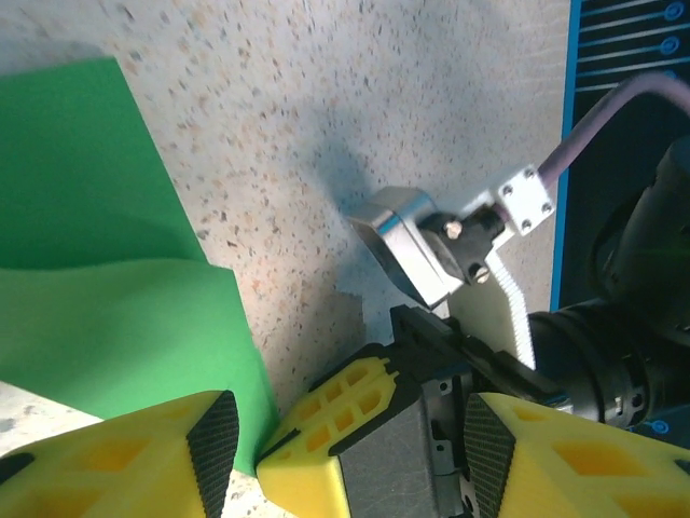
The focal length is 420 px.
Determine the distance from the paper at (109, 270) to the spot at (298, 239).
74 mm
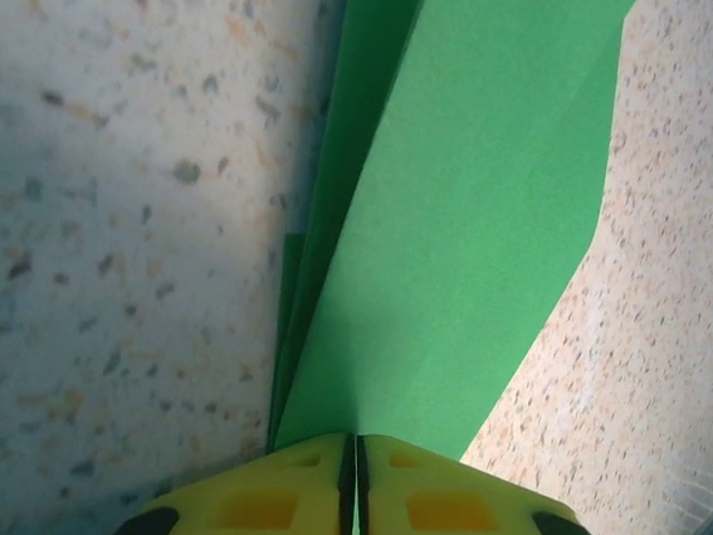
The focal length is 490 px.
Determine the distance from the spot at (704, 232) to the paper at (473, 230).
178 mm
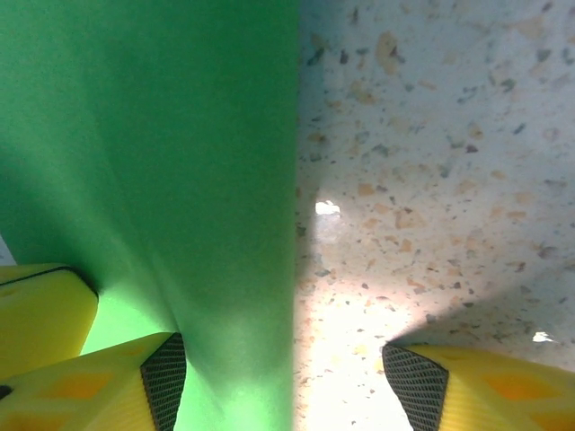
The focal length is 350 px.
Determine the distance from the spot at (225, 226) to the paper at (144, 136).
24 mm
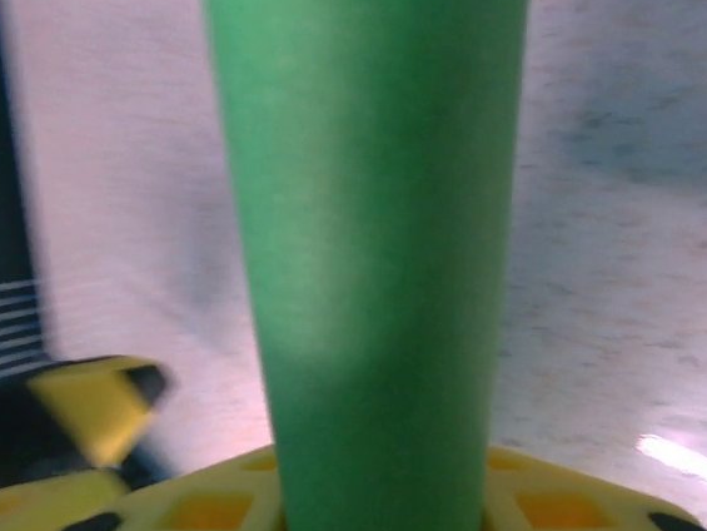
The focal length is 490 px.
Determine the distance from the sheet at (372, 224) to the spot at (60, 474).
276 mm
